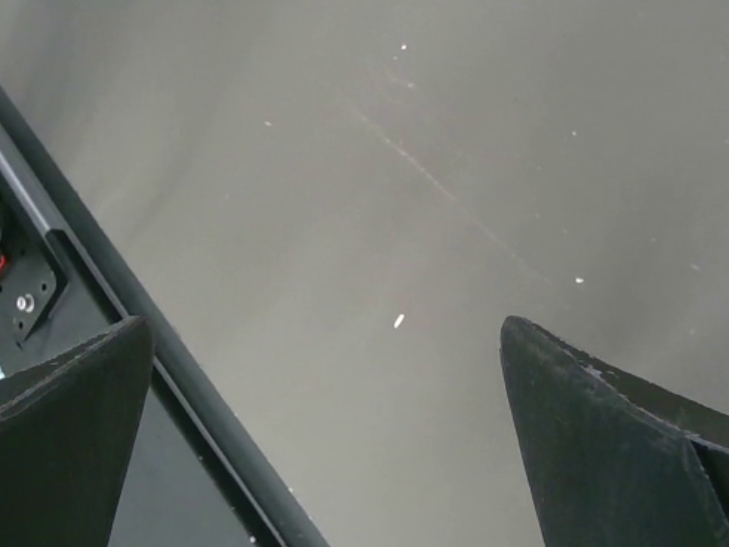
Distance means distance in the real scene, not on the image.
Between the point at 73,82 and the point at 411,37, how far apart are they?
0.280m

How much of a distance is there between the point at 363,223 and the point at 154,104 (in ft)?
0.603

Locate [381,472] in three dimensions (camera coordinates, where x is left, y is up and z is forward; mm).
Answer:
(-9, -103, 306)

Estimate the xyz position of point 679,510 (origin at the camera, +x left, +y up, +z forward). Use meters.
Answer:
(-0.040, -0.030, 0.076)

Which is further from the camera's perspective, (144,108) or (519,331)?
(144,108)

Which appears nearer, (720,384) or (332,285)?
(720,384)

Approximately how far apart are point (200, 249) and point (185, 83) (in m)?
0.111

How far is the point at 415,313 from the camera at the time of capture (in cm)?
29.9

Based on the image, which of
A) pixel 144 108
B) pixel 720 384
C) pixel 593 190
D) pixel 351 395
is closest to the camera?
pixel 720 384

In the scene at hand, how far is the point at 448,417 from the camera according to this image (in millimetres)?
290

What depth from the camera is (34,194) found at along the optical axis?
1.465ft

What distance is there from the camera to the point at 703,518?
0.235 feet

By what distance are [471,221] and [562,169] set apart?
0.048 metres

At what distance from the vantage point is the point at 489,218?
0.282 m

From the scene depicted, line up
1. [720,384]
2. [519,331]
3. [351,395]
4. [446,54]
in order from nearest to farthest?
1. [519,331]
2. [720,384]
3. [446,54]
4. [351,395]

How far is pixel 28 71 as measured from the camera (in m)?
0.456

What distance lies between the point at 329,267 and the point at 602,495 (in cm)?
23.6

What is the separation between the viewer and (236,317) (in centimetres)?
35.1

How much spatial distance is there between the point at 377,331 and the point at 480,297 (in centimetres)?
5.9

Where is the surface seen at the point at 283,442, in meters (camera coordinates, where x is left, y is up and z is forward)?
(0.046, -0.096, 0.333)

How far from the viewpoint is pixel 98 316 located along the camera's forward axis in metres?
0.404

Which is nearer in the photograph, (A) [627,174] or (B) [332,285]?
(A) [627,174]

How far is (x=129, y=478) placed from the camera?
1.268ft
